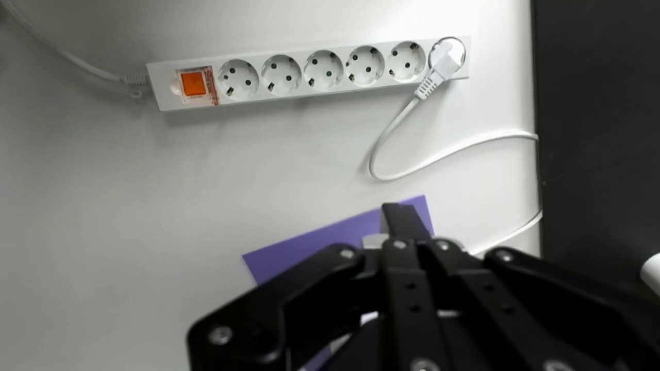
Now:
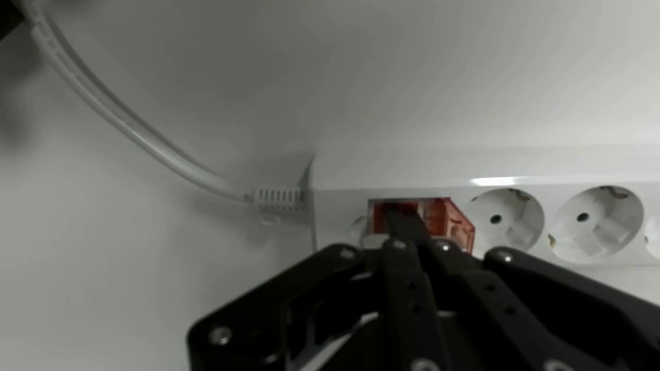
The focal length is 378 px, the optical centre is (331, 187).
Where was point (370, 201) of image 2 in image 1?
[176, 70]
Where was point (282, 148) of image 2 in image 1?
[137, 55]
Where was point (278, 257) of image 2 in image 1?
[149, 124]
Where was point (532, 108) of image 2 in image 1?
[261, 25]
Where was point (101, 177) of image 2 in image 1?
[38, 80]
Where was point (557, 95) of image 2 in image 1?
[271, 17]
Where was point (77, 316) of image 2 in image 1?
[33, 177]
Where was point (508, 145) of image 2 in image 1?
[255, 45]
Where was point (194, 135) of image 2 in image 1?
[87, 51]
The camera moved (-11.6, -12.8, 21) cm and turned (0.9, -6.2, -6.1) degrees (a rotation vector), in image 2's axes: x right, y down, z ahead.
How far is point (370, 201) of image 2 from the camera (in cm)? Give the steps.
In image 1: (176, 70)
Lens distortion: small
Corrected for the turn = (176, 70) rotated by (-0.9, 6.2, 6.1) degrees = (235, 67)
Shift in x = 235 - 370 = -135 px
Pixels from centre = 235 - 331 = -96 px
Depth = (focal length * move right - pixels from centre * move ahead) / shift = (378 * (-11.6) - (-96) * 21) / (-135) = (-4384.8 - (-2016)) / (-135) = -2368.8 / (-135) = 17.5 cm
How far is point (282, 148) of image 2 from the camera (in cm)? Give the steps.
In image 1: (137, 55)
Lens distortion: small
Corrected for the turn = (137, 55) rotated by (-0.9, 6.2, 6.1) degrees = (201, 51)
Shift in y = 51 - 148 = -97 px
Pixels from centre = 51 - 187 = -136 px
Depth = (focal length * move down - pixels from centre * move ahead) / shift = (378 * (-12.8) - (-136) * 21) / (-97) = (-4838.4 - (-2856)) / (-97) = -1982.4 / (-97) = 20.4 cm
